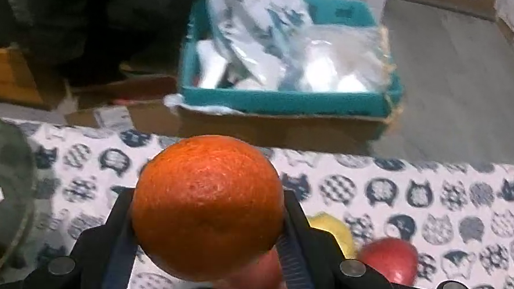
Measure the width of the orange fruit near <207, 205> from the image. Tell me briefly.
Around 4.4 centimetres across.

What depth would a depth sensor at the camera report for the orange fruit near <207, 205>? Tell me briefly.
Maybe 9.1 centimetres.

